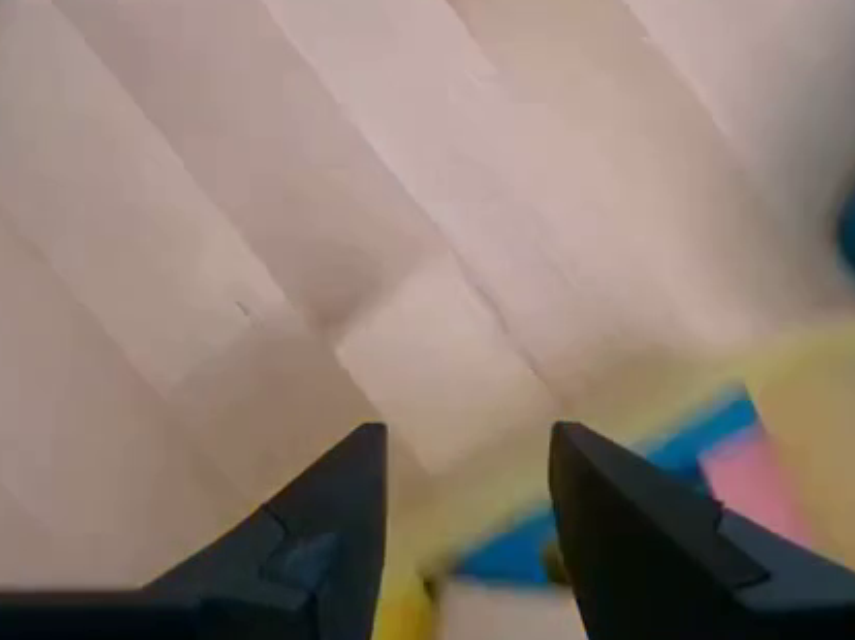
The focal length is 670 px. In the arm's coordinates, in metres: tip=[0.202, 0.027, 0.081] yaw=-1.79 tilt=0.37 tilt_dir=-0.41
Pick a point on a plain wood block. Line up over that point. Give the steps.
Plain wood block: pixel (436, 364)
Where the gripper would land: (424, 400)
Gap right in the picture ≈ 0.004 m
Gap up in the picture ≈ 0.011 m
Picture right, in the arm's axes = (cos(yaw), sin(yaw)) = (cos(-1.79), sin(-1.79)) = (-0.217, -0.976)
Picture up, in the arm's axes = (-sin(yaw), cos(yaw)) = (0.976, -0.217)
Move = gap right × picture right + gap up × picture up = 0.004 × (-0.217, -0.976) + 0.011 × (0.976, -0.217) = (0.010, -0.006) m
Target = tip + move = (0.202, 0.027) + (0.010, -0.006) = (0.212, 0.021) m
Distance to move = √(0.010² + (-0.006)²) = 0.012 m
Lined up to begin with (within 0.02 m)? 0.012 < 0.02, so yes
